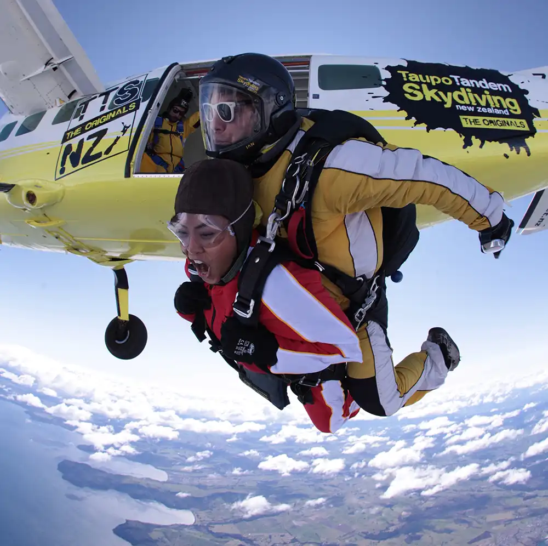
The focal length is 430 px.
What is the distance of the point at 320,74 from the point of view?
5.06m

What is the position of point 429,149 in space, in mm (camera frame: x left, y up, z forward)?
(-1622, 1286, 4426)

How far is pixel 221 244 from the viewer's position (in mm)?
2348

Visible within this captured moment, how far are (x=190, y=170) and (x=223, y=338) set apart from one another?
98 cm

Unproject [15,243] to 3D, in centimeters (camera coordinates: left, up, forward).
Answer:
(415, 48, 684)

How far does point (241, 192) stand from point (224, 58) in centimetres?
104

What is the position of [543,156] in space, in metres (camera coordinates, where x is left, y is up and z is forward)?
(-2.88, 1.24, 4.54)

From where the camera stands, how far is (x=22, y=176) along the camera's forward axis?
5.91m

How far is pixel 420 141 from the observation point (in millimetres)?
4457

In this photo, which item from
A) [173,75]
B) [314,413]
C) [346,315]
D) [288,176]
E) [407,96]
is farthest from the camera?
[173,75]

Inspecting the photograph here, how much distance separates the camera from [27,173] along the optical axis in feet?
19.3

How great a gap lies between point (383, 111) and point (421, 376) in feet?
9.20

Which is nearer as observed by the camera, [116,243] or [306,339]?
[306,339]

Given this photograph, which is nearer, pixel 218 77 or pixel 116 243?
pixel 218 77

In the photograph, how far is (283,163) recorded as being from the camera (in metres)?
2.52

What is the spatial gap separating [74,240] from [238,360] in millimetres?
4583

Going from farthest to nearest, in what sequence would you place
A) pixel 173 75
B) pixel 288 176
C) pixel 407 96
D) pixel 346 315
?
1. pixel 173 75
2. pixel 407 96
3. pixel 346 315
4. pixel 288 176

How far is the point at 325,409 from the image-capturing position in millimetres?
3486

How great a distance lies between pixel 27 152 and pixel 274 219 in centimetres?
551

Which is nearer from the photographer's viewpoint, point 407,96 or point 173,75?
point 407,96

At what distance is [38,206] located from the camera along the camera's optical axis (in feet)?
17.5

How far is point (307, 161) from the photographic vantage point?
2.32 meters

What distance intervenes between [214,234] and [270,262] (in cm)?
35
